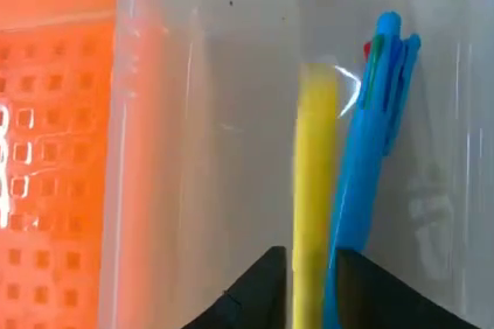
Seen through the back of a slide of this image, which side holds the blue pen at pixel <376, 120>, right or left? Left.
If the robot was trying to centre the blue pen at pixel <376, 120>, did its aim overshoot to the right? No.
